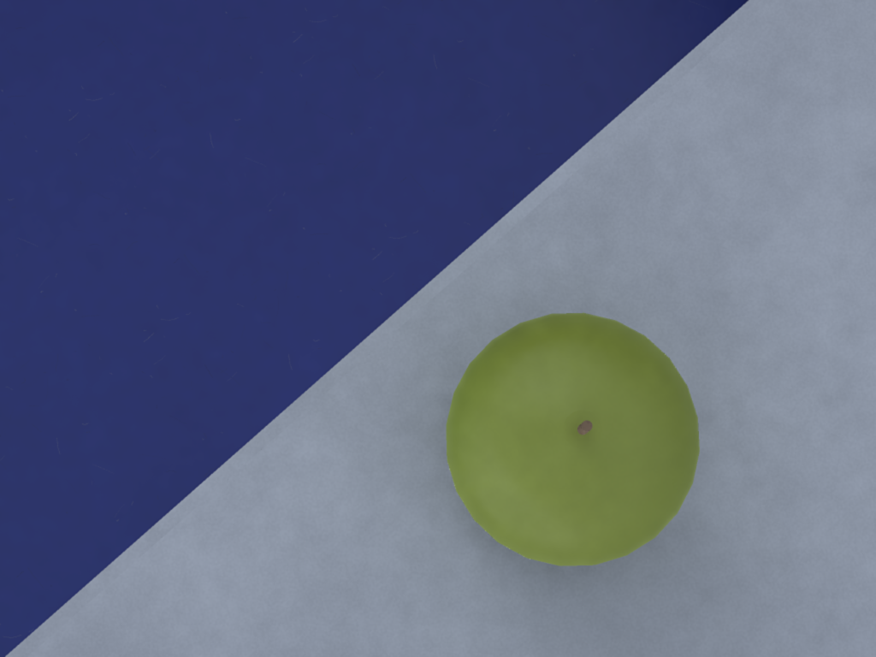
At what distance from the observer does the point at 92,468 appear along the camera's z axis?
39.97 inches

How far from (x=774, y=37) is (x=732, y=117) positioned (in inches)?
1.06

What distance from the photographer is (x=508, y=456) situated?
0.349 metres

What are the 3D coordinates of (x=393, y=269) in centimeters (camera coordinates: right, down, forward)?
(-3.1, -4.1, 103.6)

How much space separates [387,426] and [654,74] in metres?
0.705

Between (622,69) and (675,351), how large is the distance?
68.1cm

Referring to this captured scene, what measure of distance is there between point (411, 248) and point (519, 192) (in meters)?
0.086

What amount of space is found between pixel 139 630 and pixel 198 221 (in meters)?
0.669

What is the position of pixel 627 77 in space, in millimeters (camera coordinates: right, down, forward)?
(135, -179, 1057)

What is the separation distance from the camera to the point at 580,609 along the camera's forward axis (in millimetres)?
397

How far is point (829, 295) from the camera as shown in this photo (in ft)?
1.346

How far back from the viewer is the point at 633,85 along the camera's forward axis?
105.6 centimetres

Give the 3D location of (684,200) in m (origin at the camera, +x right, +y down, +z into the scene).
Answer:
(0.069, -0.036, 0.414)

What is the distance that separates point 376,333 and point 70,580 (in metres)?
0.661

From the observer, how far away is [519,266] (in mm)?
412

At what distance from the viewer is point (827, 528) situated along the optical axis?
15.78 inches

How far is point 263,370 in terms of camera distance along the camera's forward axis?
1.025 m

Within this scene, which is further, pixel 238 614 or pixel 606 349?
pixel 238 614

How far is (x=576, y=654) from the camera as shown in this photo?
0.396 metres

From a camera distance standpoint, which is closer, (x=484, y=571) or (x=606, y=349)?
(x=606, y=349)

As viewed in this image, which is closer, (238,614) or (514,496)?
(514,496)
